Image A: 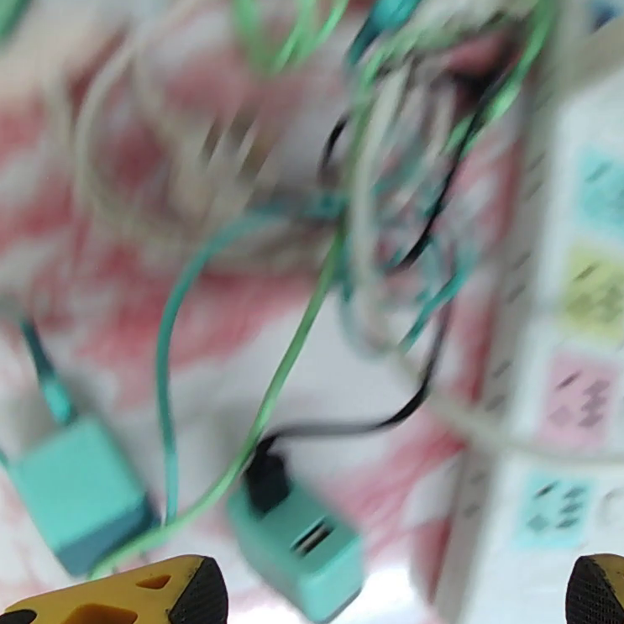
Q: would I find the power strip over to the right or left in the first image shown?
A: Right.
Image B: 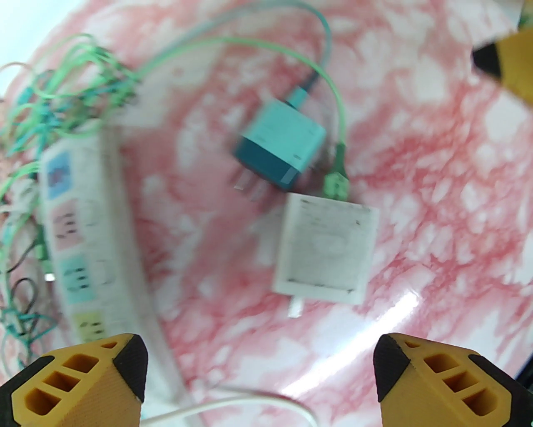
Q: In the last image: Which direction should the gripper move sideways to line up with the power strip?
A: Left.
